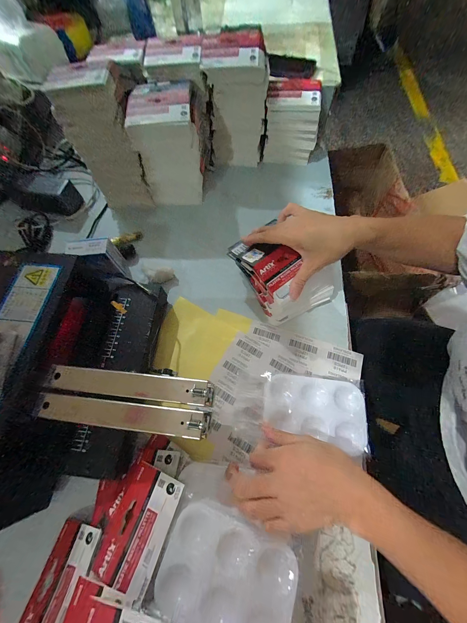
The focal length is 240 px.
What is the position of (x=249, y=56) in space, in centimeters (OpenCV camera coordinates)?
(2.6, -41.5, 38.3)

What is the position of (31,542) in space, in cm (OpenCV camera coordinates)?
(-24.3, 27.8, 28.4)

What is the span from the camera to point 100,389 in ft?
0.836

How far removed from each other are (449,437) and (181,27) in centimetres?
107.0

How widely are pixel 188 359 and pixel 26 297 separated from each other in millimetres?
219

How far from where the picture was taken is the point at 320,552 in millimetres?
274

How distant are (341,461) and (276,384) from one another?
10.8 cm

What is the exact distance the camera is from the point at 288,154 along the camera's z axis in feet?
1.681

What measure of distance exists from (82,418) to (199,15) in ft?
3.050

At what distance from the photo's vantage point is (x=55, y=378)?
0.263 meters

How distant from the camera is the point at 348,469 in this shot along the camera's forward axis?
0.233 m

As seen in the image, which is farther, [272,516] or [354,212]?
[354,212]

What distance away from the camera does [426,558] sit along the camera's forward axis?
0.206 metres

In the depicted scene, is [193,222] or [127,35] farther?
[127,35]

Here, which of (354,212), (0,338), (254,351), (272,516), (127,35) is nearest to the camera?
(272,516)

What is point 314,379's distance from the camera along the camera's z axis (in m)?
0.316

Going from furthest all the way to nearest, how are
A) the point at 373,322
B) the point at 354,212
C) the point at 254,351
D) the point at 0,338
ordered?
the point at 354,212 → the point at 373,322 → the point at 254,351 → the point at 0,338

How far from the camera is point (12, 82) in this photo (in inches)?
20.92

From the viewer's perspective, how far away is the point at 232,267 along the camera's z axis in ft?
1.376

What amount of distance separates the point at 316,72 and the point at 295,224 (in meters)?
0.525

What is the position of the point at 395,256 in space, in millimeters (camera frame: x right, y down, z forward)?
(219, -74, 318)

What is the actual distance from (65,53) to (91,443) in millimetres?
818

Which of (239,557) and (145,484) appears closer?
(239,557)
